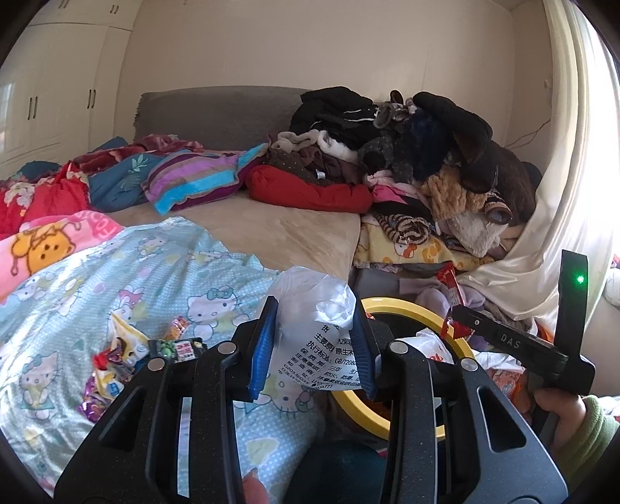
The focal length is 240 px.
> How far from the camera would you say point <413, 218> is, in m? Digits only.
0.892
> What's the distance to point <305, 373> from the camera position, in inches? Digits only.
4.3
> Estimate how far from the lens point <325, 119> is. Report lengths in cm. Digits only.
102.9
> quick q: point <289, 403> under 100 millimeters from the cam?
no
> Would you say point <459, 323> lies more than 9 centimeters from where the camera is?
yes
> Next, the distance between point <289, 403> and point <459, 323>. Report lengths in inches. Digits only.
8.8
